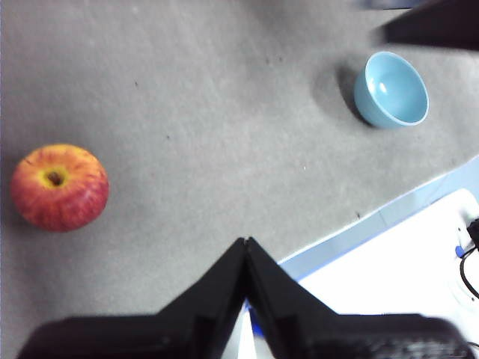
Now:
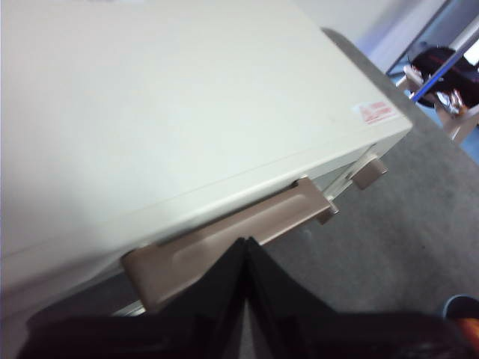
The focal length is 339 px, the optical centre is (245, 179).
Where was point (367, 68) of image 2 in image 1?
out of view
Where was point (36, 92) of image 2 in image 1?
out of view
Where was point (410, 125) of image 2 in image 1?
out of view
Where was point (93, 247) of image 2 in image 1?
out of view
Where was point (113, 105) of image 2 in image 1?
out of view
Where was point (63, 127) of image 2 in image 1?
out of view
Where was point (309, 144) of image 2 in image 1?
out of view
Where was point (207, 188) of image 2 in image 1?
out of view
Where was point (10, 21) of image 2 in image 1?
out of view
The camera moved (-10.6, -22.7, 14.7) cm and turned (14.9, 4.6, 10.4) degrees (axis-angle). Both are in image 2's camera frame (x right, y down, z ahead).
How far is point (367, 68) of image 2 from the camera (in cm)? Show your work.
Match in image 1: out of view, so can't triangulate
Depth by eye ≈ 85.4 cm
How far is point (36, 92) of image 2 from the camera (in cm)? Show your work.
Match in image 1: out of view, so can't triangulate
Depth by eye ≈ 17.9 cm
